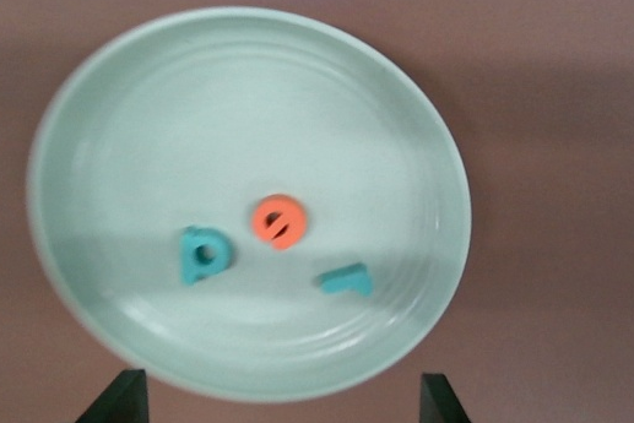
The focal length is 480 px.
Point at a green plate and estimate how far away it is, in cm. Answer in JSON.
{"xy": [85, 150], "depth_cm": 21.3}
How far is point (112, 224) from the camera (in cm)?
23.4
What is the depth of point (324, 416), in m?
0.30
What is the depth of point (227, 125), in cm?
21.4
